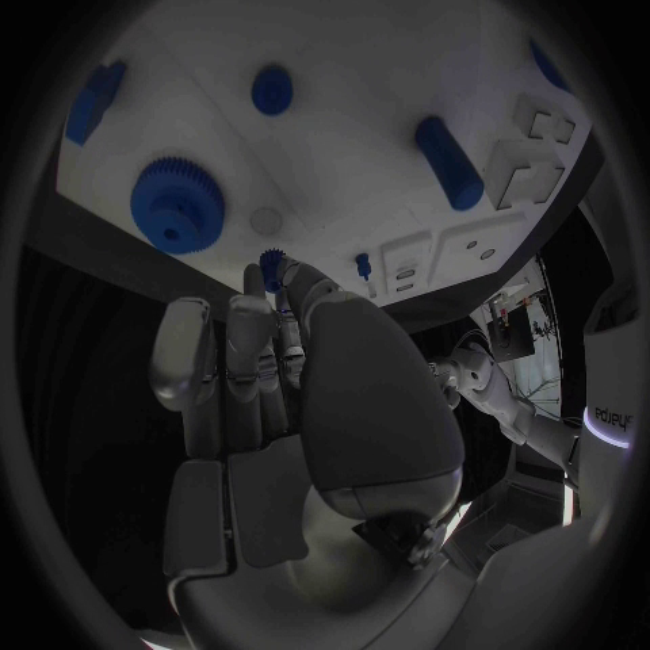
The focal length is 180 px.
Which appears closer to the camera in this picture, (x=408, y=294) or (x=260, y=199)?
(x=260, y=199)

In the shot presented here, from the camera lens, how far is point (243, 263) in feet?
0.511

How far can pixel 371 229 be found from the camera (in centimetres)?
14.4

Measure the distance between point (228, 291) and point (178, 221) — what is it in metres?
0.128

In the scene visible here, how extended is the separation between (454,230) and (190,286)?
28.3 cm

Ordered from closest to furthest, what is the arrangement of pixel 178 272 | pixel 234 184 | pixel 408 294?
pixel 234 184 → pixel 178 272 → pixel 408 294

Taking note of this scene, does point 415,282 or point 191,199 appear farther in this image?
point 415,282

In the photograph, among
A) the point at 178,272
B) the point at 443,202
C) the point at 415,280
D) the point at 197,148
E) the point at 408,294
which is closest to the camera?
the point at 197,148

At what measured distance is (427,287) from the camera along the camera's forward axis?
267 mm

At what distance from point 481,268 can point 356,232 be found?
23.6cm

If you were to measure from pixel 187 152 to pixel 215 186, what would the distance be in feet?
0.077

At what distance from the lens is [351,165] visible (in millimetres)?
79

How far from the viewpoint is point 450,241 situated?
0.152 metres

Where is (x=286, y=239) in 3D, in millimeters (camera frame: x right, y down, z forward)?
(-27, -55, 140)

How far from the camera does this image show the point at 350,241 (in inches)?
6.15

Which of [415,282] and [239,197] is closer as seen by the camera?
[239,197]

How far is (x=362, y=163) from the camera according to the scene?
77 millimetres

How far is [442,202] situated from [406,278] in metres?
0.102

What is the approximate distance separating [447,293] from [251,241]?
13.94 inches

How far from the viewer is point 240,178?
0.086 metres

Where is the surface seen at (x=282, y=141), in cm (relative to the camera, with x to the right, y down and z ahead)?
(-1.7, -6.4, 6.3)

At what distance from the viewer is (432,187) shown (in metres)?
0.104

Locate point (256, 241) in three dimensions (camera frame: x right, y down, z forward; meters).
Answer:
(-0.051, -0.053, 0.136)
